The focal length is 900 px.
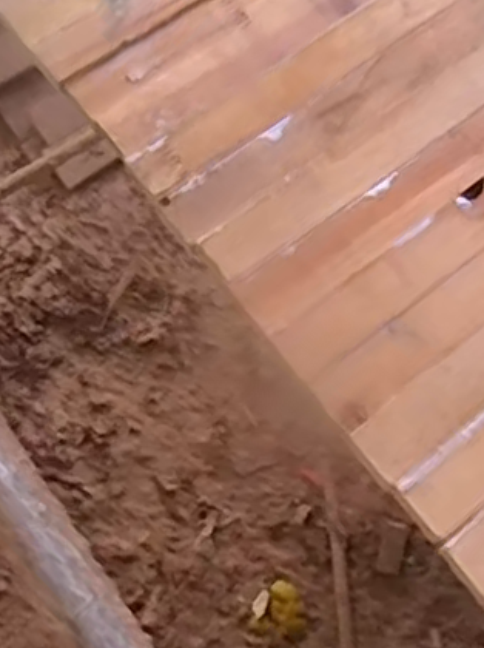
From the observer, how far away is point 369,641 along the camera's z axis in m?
1.215

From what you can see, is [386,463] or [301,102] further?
[301,102]

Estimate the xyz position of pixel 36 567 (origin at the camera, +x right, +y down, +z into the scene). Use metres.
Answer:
(-0.101, 0.118, 0.459)

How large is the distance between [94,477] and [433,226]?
0.882 meters

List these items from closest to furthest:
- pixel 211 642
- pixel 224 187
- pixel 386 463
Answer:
pixel 386 463 → pixel 224 187 → pixel 211 642

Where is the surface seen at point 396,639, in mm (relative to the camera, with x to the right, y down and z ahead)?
(200, 403, 1215)

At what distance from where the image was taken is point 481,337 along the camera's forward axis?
0.473 m

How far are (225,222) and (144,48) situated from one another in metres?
0.129

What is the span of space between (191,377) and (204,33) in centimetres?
82.4

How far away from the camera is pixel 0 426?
0.479 meters

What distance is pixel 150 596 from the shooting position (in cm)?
122.3

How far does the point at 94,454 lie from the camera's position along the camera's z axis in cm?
129.0

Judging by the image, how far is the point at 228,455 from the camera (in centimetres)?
129.0

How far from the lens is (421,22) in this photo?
544mm

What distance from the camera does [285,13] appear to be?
54.4cm

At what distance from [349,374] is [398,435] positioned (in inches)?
1.53

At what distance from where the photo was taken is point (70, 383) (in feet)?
4.352

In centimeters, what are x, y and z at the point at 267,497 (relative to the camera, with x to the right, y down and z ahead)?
(3.5, 23.6, 127.4)

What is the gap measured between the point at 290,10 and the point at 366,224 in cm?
15.2

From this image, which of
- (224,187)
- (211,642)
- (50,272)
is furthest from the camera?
(50,272)

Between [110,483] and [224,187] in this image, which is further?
[110,483]

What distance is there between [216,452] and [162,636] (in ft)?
0.797

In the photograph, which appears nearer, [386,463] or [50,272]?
[386,463]
